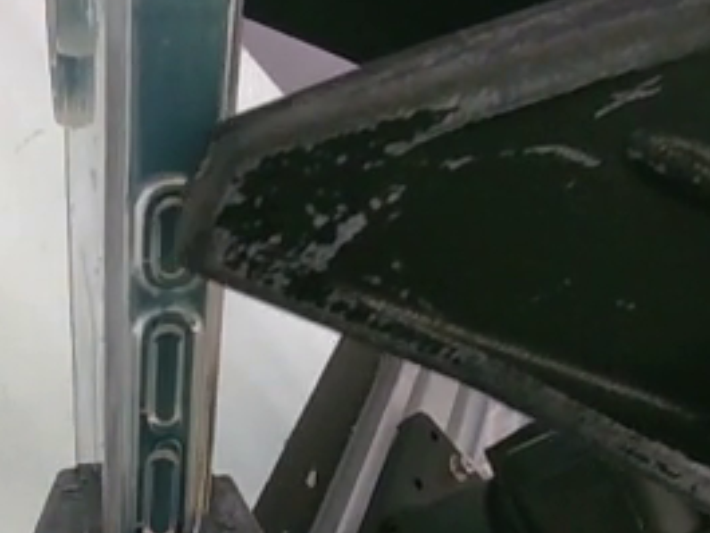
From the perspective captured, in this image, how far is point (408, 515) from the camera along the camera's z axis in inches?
18.23

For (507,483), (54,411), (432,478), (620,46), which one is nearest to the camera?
(620,46)

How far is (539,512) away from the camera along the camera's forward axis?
1.312ft

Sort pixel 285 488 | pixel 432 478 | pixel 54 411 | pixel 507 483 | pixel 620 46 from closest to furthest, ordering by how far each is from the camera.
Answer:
pixel 620 46 → pixel 54 411 → pixel 507 483 → pixel 285 488 → pixel 432 478

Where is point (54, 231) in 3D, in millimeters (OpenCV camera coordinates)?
(-126, -15, 429)

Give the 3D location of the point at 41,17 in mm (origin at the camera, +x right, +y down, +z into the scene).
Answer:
(-152, -121, 500)

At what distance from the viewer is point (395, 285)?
0.090 m

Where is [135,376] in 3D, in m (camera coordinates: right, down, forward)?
(-0.021, 0.011, 0.100)

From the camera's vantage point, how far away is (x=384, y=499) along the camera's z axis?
0.471 m

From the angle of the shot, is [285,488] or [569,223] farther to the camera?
[285,488]

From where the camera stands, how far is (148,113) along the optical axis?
8.9 centimetres

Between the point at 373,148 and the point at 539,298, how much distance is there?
0.020 metres

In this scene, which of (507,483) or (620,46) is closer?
(620,46)

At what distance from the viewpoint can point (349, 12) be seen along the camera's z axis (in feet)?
0.601

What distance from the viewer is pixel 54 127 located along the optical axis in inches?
18.30

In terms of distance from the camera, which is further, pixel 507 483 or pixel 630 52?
pixel 507 483

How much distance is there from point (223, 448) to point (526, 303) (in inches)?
14.11

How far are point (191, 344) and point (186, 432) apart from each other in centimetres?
1.1

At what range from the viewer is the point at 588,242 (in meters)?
0.091

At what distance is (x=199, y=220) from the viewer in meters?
0.089

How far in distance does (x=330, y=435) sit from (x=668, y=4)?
42.0 cm
